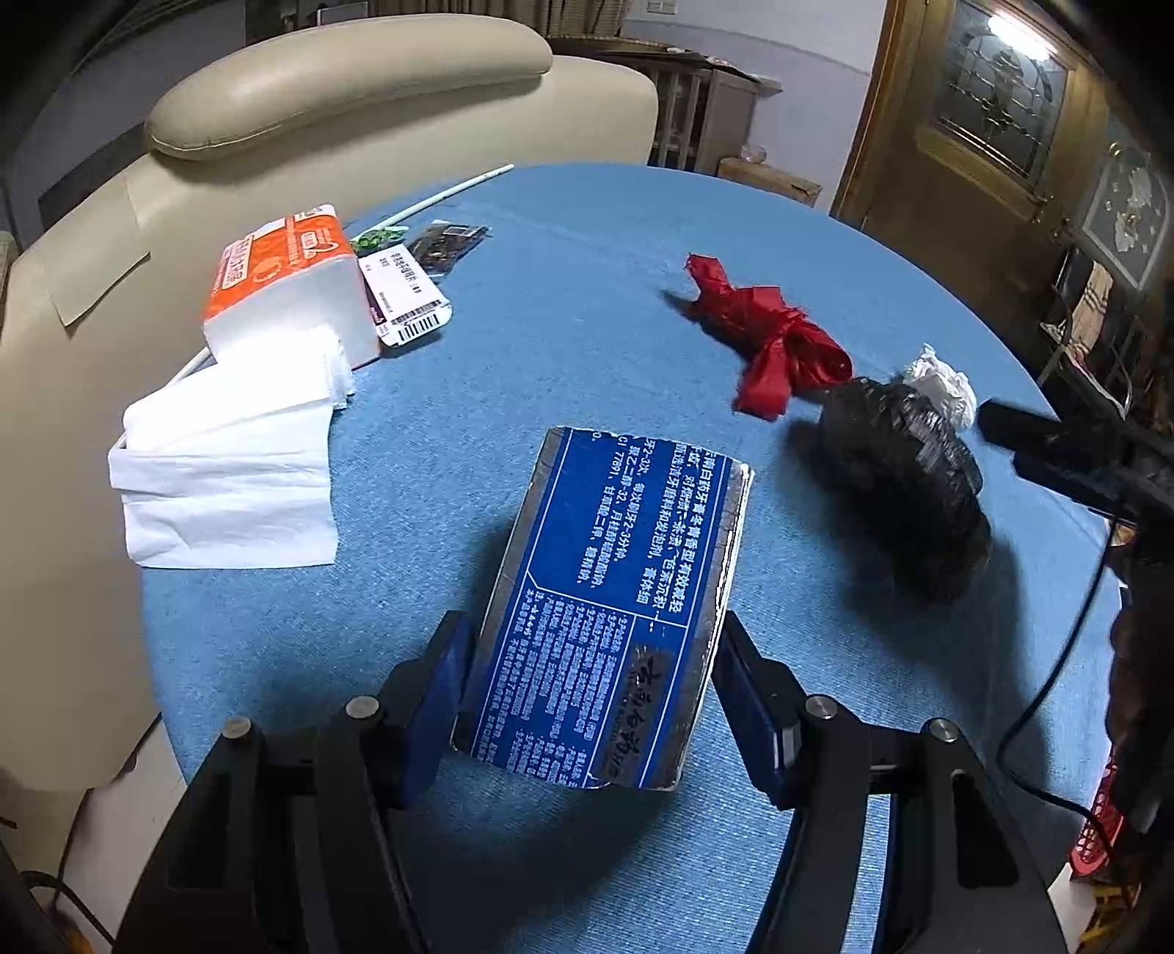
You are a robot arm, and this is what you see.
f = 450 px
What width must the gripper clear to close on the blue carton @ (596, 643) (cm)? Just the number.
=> 5.6
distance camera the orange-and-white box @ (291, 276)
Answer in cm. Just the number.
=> 16.2
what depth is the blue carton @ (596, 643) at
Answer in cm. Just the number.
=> 10.1
